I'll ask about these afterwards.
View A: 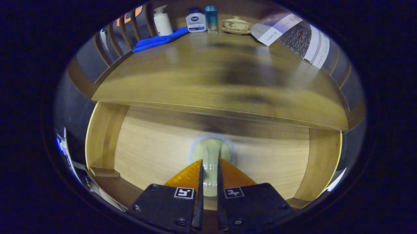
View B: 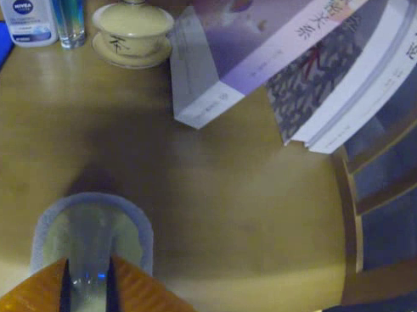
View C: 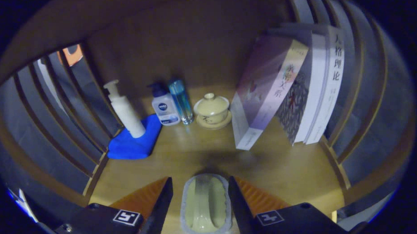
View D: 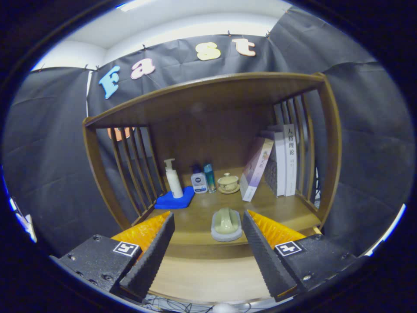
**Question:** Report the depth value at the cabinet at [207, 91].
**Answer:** 11 in.

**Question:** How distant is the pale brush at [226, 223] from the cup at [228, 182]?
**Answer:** 9 in.

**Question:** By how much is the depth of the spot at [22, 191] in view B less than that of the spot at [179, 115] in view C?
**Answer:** 8 in.

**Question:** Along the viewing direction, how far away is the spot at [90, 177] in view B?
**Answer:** 8 in.

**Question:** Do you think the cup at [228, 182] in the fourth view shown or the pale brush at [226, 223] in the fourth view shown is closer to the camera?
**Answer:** The pale brush.

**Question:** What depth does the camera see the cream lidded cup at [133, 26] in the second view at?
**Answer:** 9 in.

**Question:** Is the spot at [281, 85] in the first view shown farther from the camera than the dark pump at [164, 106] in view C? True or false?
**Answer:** False.

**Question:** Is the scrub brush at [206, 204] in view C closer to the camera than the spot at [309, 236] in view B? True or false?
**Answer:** True.

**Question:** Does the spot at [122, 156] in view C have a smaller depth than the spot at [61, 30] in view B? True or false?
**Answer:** False.

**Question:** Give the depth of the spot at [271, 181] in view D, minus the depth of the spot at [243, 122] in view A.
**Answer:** 12 in.

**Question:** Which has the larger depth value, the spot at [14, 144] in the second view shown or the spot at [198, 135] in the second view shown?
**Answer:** The spot at [198, 135] in the second view shown.

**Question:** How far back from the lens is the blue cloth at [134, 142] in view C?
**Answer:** 13 in.

